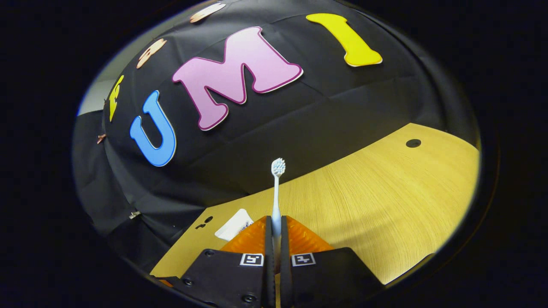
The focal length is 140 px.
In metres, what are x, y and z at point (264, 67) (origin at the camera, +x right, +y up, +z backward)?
(-0.028, 0.276, -0.296)

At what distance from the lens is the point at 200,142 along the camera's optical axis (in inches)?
16.15

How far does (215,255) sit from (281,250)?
0.05 meters

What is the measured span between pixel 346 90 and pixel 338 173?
0.867 feet

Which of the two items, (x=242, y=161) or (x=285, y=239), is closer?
(x=285, y=239)

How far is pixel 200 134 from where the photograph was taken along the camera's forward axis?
1.301 ft

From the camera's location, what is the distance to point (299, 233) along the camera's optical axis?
0.10m

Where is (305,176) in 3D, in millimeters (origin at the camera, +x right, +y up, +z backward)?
(99, -69, -425)

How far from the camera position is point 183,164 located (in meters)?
0.46

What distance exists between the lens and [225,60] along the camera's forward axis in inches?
11.21

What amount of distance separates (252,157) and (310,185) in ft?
0.66

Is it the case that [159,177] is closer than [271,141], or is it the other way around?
[271,141]

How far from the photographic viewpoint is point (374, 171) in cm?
24.8

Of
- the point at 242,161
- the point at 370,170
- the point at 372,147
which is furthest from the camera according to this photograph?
the point at 242,161

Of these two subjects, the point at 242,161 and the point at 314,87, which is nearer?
the point at 314,87

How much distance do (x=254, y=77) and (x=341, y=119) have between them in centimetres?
27.2

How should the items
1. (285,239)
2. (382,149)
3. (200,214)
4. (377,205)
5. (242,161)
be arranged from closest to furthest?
(285,239)
(377,205)
(382,149)
(242,161)
(200,214)

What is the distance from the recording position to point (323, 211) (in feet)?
0.80

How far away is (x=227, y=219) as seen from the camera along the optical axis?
16.86 inches

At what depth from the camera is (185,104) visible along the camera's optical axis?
0.35 metres

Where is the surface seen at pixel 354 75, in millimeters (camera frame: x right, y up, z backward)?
(227, 267, -276)

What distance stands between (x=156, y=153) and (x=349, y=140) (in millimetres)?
736

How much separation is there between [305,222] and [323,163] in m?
0.23
